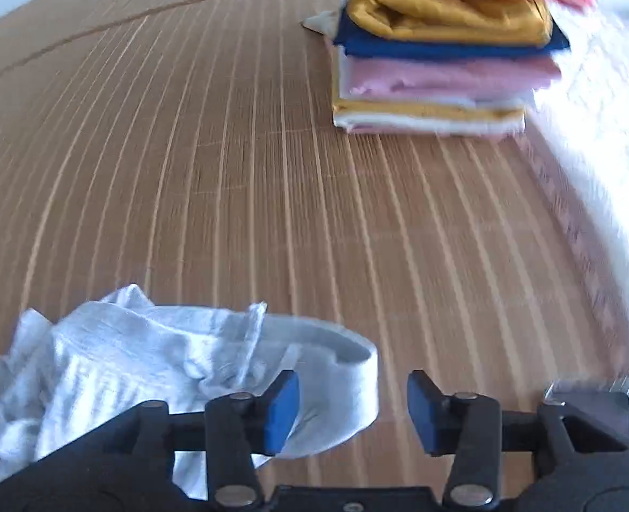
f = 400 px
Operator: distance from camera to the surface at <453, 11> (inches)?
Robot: It's 10 in away.
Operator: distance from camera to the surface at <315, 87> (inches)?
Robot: It's 16 in away.
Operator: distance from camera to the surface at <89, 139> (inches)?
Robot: It's 16 in away.
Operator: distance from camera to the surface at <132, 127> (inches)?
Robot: It's 16 in away.
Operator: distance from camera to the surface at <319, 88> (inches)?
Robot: It's 16 in away.
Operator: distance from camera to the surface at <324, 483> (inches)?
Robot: It's 9 in away.
